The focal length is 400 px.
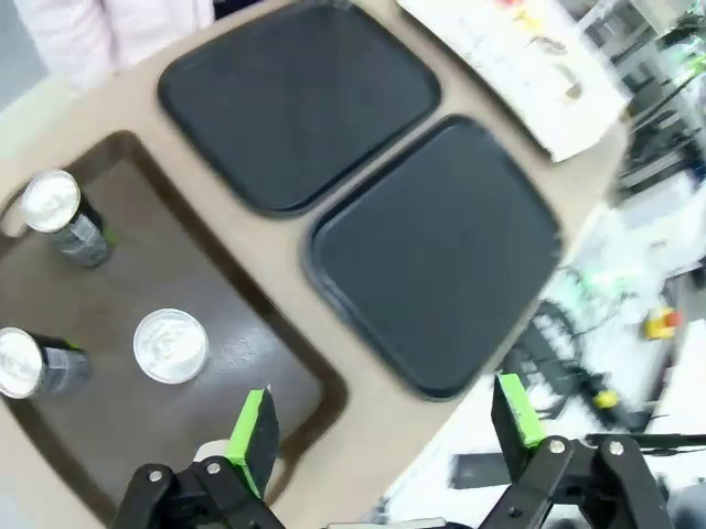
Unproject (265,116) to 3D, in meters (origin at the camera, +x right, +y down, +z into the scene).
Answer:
(-0.104, -0.183, 0.444)

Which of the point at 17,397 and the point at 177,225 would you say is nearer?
the point at 17,397

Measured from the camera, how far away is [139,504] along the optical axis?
0.08m

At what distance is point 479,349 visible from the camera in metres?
0.46

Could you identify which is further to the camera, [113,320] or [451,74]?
[451,74]

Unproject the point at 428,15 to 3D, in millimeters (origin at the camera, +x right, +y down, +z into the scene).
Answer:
(120, -403, 538)

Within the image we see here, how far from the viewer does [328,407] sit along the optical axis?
39.1 cm

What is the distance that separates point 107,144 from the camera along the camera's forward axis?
365 mm

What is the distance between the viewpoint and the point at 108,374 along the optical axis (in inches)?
13.15

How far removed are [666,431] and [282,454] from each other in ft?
3.01

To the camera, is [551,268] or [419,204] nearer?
[419,204]

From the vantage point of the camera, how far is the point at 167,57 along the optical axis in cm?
42.7

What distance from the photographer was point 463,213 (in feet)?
1.63

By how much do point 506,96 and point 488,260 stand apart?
9.91 inches

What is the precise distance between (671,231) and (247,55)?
80.7 cm

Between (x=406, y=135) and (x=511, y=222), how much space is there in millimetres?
185

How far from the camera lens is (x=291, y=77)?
466mm

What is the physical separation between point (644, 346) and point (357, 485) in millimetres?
828

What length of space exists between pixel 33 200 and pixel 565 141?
68.2 centimetres

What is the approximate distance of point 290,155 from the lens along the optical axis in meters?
0.44

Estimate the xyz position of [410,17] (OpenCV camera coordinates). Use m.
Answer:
(0.094, -0.409, 0.552)

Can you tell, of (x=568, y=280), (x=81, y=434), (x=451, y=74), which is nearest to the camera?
(x=81, y=434)

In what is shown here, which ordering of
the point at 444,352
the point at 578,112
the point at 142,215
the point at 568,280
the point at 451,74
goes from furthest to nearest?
1. the point at 568,280
2. the point at 578,112
3. the point at 451,74
4. the point at 444,352
5. the point at 142,215
